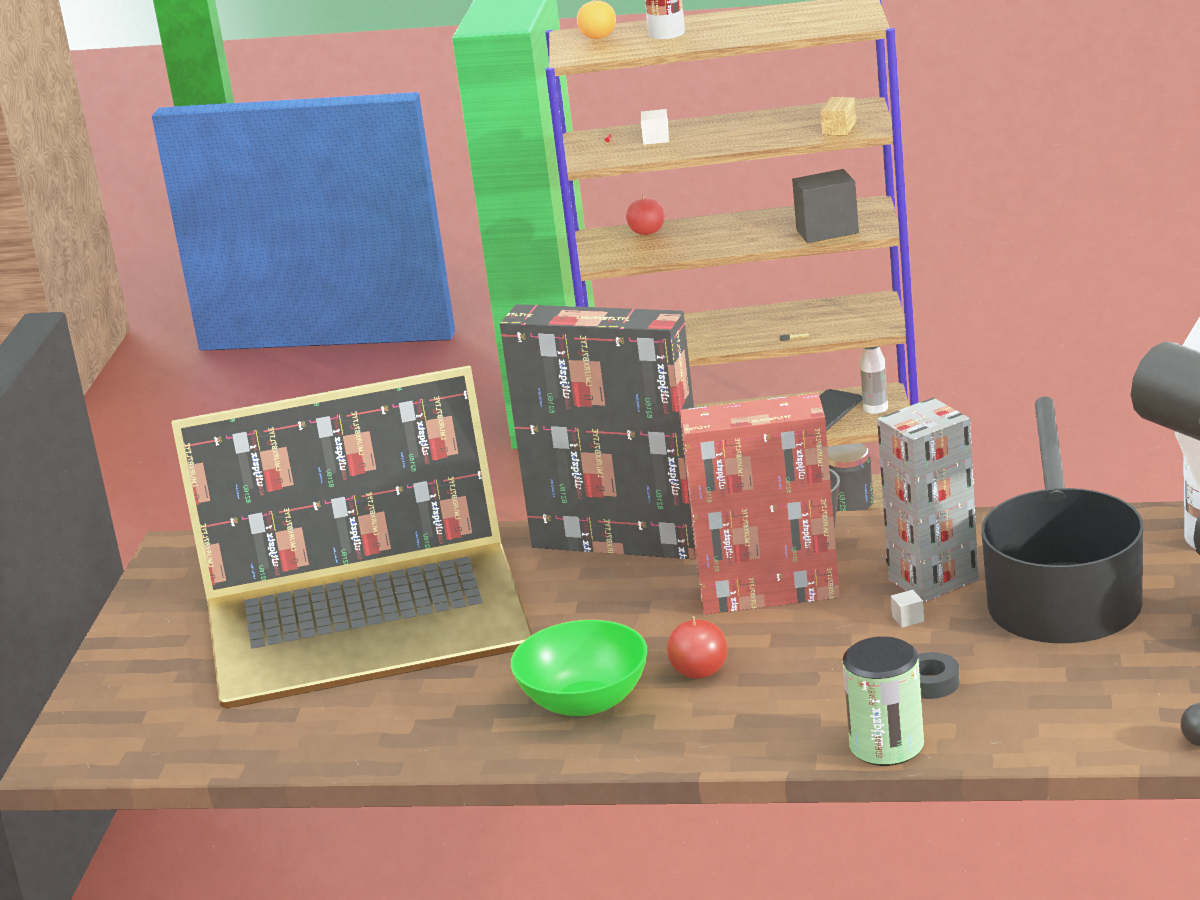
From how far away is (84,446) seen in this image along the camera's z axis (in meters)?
3.974

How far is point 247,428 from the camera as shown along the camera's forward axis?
2979 millimetres

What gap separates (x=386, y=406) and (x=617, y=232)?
5.007 ft

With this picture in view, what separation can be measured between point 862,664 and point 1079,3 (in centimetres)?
472.8

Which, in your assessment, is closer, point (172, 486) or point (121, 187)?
point (172, 486)

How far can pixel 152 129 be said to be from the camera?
6.893 metres

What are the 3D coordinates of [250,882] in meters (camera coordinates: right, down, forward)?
(-0.517, 0.640, 3.854)

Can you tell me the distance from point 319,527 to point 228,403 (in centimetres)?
236.7

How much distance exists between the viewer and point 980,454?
15.667ft

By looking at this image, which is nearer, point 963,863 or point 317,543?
point 317,543

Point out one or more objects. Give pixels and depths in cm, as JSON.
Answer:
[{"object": "cube", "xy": [907, 608], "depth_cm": 280.0}, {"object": "laptop", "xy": [347, 537], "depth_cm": 302.3}]

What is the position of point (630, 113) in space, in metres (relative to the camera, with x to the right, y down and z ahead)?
(0.077, -0.851, 6.588)

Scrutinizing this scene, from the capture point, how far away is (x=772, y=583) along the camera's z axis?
2.864 m

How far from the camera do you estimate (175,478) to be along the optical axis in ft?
16.599

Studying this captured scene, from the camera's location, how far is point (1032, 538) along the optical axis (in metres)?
2.868

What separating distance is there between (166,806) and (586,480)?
615 millimetres

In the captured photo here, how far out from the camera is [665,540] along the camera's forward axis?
9.805ft

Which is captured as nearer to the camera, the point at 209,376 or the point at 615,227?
the point at 615,227
